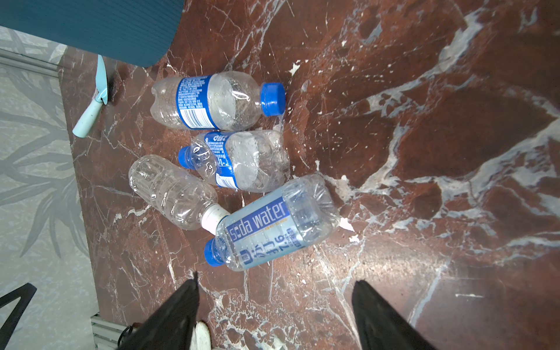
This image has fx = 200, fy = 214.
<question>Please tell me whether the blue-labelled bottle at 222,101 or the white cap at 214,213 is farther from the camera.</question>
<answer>The white cap.</answer>
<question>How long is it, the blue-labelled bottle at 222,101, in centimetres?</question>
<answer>Approx. 14.6 cm.</answer>
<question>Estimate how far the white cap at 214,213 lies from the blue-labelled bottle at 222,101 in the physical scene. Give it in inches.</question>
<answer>Approx. 4.7 in.</answer>
